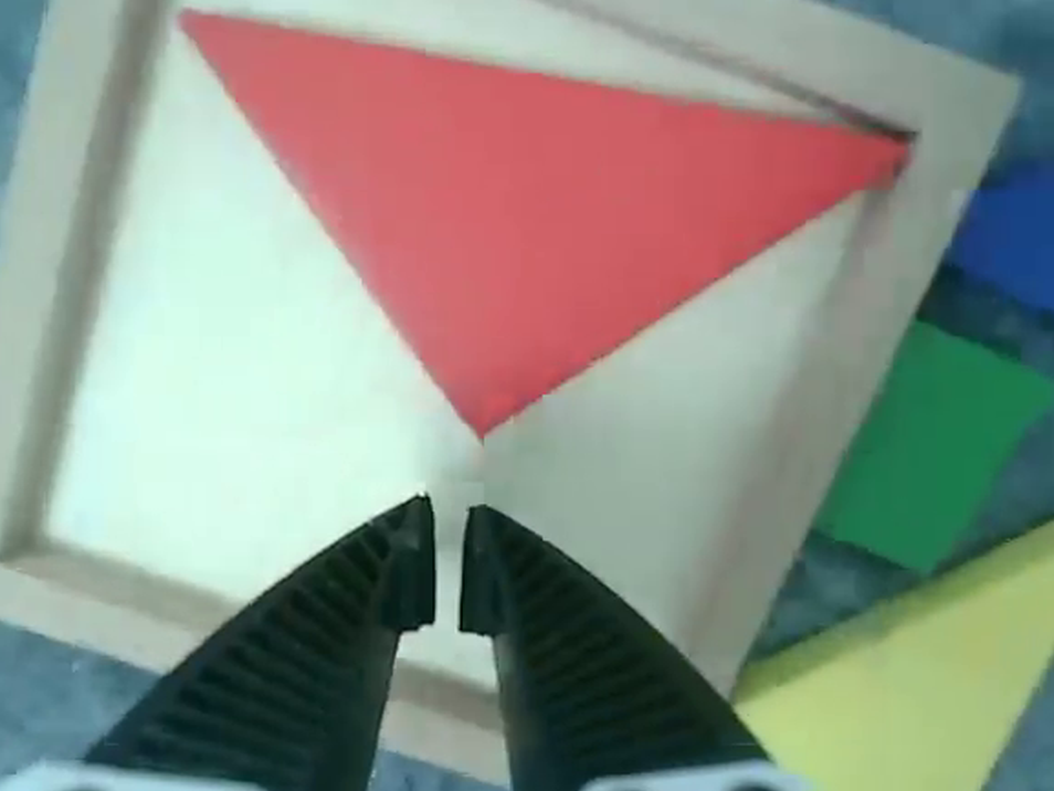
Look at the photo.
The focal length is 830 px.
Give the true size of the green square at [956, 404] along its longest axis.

0.035 metres

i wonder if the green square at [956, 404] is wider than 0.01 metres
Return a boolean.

true

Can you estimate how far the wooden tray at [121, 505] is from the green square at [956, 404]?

0.131 metres

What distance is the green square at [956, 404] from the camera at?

0.124 metres

